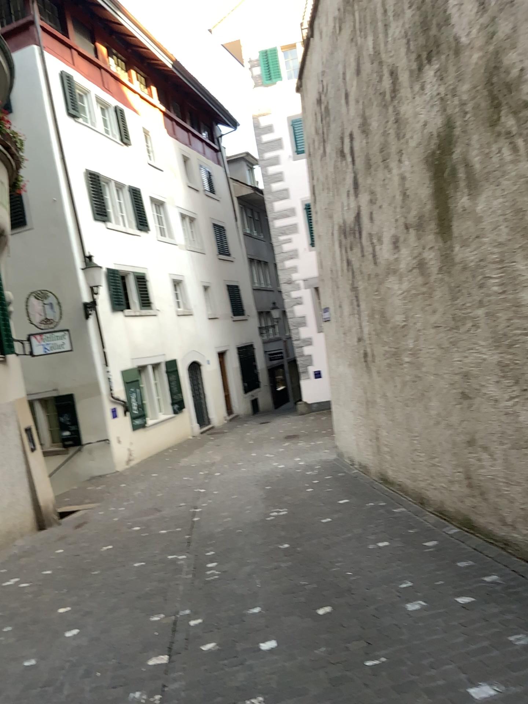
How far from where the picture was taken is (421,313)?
15.9ft

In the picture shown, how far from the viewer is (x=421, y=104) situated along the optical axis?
434cm

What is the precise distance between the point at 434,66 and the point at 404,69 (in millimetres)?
730

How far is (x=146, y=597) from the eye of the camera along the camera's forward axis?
4.55m

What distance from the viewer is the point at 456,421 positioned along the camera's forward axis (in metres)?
4.30

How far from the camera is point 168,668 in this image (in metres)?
3.22

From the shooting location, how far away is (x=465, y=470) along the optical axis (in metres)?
4.26

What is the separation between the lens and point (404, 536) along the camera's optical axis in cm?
477

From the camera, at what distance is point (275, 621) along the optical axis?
3555mm

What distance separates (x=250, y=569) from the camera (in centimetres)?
472

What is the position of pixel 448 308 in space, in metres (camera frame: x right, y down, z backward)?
(1.34, -0.26, -4.23)

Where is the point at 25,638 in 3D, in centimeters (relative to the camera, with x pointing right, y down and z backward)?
(-164, 202, -403)

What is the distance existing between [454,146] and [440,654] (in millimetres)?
2944

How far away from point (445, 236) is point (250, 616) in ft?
9.38

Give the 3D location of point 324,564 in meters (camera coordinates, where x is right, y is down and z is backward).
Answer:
(0.47, 1.69, -4.50)

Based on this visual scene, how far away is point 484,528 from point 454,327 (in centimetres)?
141
